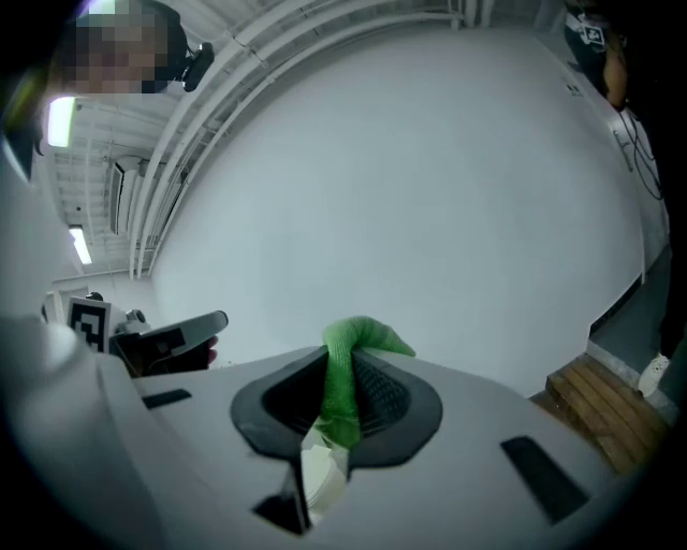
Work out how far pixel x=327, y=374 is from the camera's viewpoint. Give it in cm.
9.2 cm.
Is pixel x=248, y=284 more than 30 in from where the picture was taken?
Yes.
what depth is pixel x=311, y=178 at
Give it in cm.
78.1 cm.
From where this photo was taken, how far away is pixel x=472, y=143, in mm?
491 mm.
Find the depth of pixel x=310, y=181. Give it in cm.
78.4 cm.
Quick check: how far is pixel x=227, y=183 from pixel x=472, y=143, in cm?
160.8 cm.
